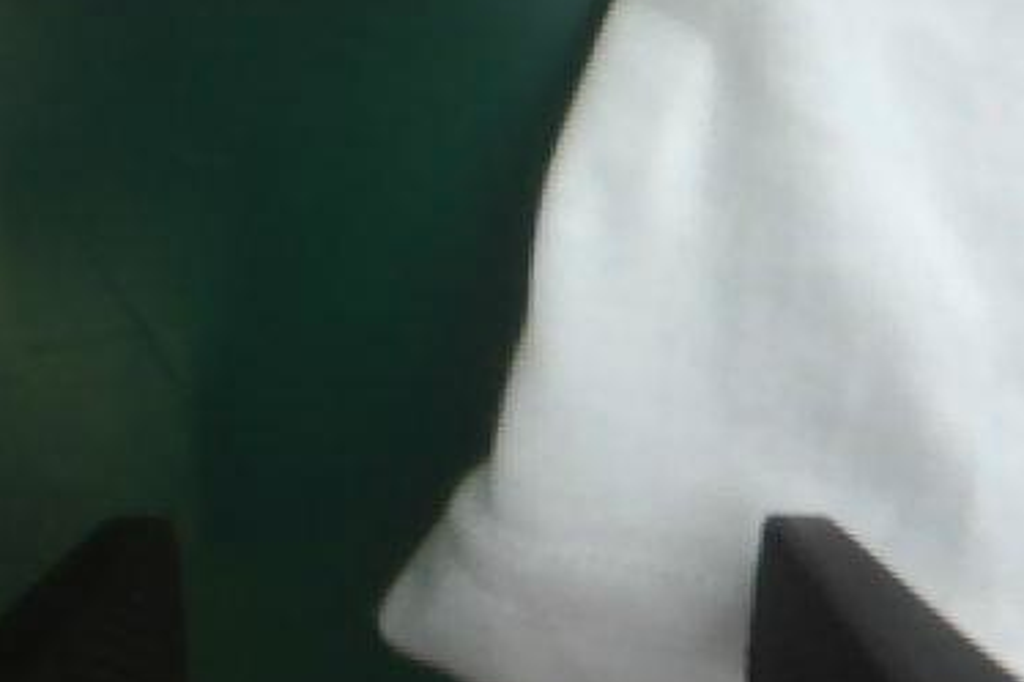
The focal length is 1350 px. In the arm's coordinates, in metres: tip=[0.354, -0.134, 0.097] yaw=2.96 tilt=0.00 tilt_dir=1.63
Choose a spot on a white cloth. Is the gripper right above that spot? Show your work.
White cloth: at (948, 225)
Where the gripper would land: (479, 511)
Gap right in the picture ≈ 0.045 m
Gap up in the picture ≈ 0.029 m
Picture right, in the arm's axes = (cos(yaw), sin(yaw)) = (cos(2.96), sin(2.96)) = (-0.984, 0.181)
Picture up, in the arm's axes = (-sin(yaw), cos(yaw)) = (-0.181, -0.984)
Move = gap right × picture right + gap up × picture up = 0.045 × (-0.984, 0.181) + 0.029 × (-0.181, -0.984) = (-0.050, -0.020) m
Goal = tip + move = (0.354, -0.134) + (-0.050, -0.020) = (0.304, -0.154) m
Distance to move = √((-0.050)² + (-0.020)²) = 0.054 m
Lined up (within 0.02 m)? 0.054 ≥ 0.02, so no
